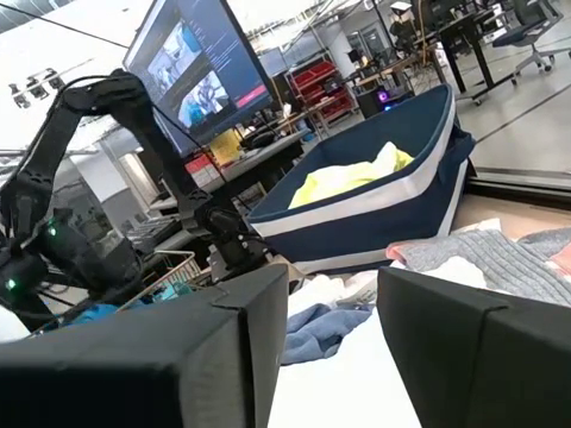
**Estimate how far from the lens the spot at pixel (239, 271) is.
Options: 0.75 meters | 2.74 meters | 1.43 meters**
0.75 meters

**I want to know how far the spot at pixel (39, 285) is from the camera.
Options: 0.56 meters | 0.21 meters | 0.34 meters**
0.56 meters

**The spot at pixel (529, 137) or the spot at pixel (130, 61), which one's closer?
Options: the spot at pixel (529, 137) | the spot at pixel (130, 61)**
the spot at pixel (130, 61)

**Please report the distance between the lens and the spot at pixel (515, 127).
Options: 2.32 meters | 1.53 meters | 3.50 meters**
3.50 meters

